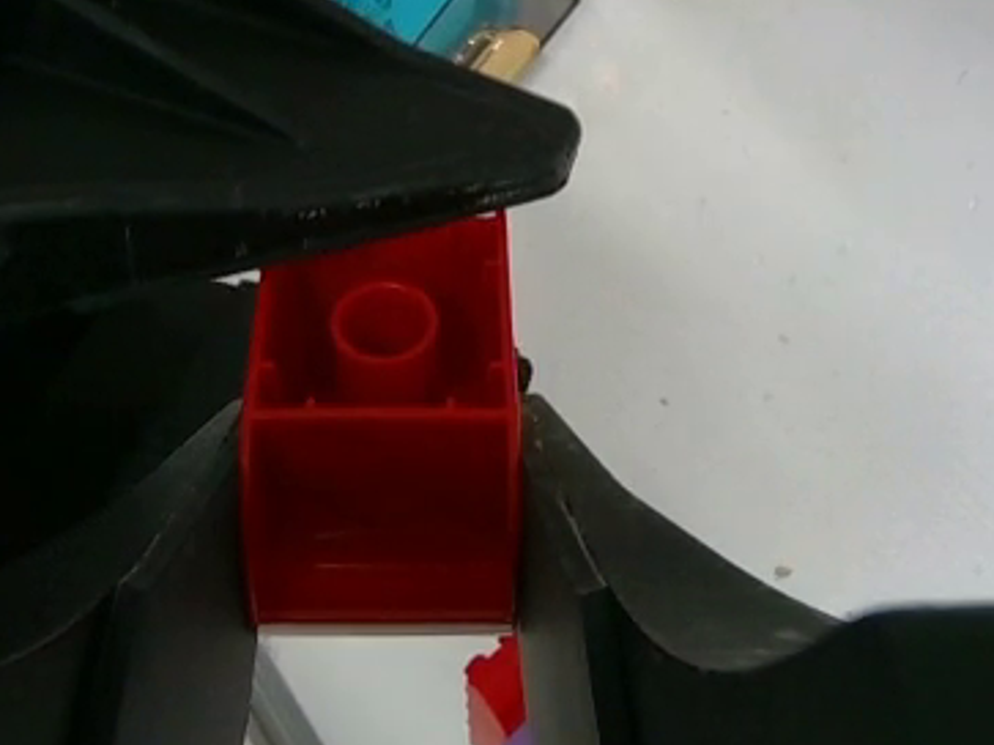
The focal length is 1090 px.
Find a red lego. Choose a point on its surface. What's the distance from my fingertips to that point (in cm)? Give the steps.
Where the fingertips would meet: at (392, 419), depth: about 14.9 cm
Red lego: at (384, 401), depth: about 13.0 cm
Forward = object depth - fingertip depth = 13.0 - 14.9 = -1.9 cm
Right of the fingertips: about 0.0 cm
Down from the fingertips: about -0.5 cm
Total distance = sqrt(forward^2 + right^2 + down^2) = sqrt((-1.9)^2 + 0.0^2 + (-0.5)^2) = 2.0 cm
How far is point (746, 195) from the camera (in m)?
0.387
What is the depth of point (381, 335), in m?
0.137
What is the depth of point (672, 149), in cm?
40.4
